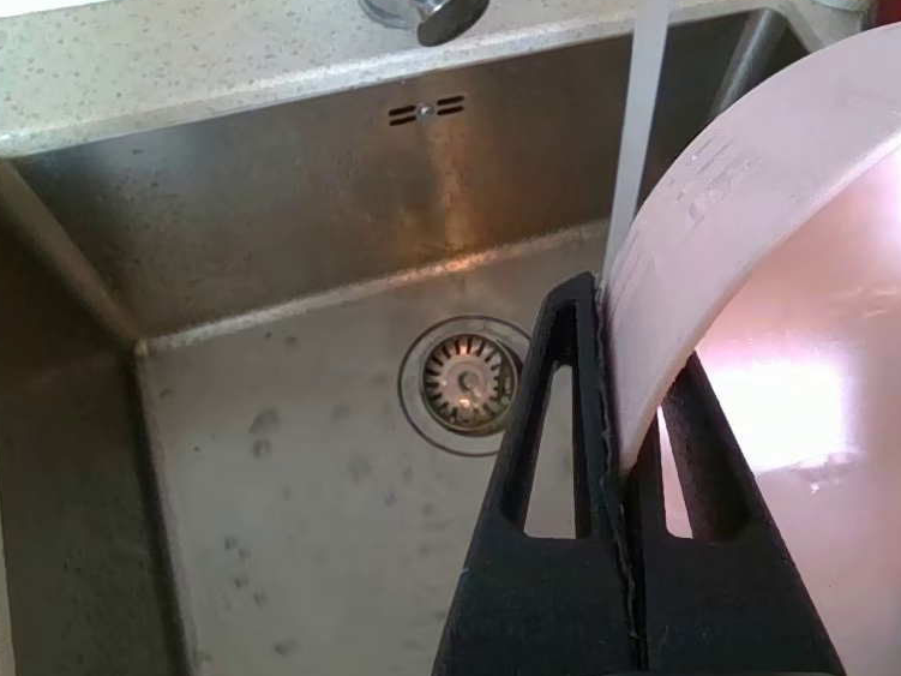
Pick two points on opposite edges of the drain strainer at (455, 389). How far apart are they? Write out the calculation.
Physical size ≈ 10.3 cm
Endpoints: (443, 448), (472, 315)
Size in pixels = √((472 − 443)² + (448 − 315)²) = 136 px
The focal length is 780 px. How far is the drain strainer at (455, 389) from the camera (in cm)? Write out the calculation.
Depth = focal length × physical size / size in pixels = 780 × 10.3 / 136 = 59.1 cm
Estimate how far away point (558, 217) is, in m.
0.609
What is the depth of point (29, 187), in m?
0.410
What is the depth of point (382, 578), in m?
0.527
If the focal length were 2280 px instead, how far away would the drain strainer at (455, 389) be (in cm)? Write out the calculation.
Depth = focal length × physical size / size in pixels = 2280 × 10.3 / 136 = 172.7 cm
